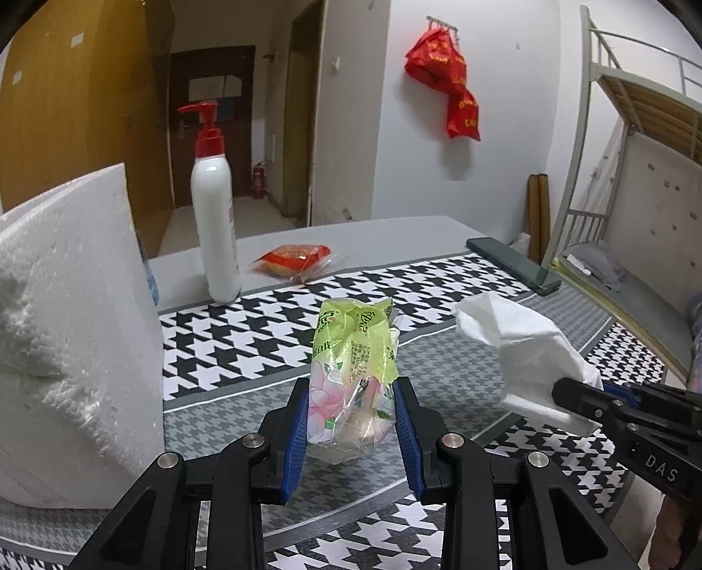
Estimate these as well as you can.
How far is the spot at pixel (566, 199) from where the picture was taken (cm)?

Around 101.0 centimetres.

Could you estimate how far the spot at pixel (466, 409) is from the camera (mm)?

Around 188 millimetres.

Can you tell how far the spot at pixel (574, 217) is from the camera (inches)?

Around 45.3 inches.

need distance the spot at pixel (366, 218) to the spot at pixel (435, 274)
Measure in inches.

Around 43.8 inches.

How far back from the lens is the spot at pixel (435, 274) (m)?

Around 0.364 metres.

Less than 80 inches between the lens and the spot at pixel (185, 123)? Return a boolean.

False

